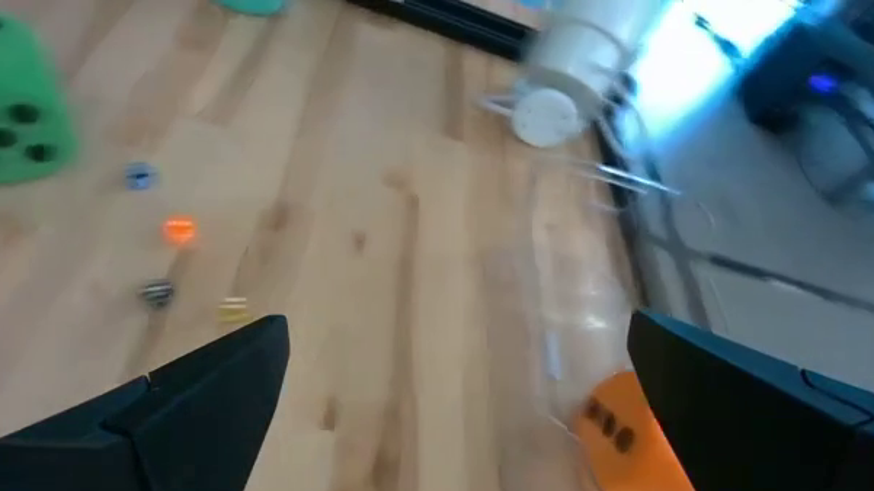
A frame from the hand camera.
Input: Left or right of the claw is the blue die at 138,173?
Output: left
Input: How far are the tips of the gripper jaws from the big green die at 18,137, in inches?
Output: 13.4
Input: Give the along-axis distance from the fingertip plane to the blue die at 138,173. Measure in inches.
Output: 9.9
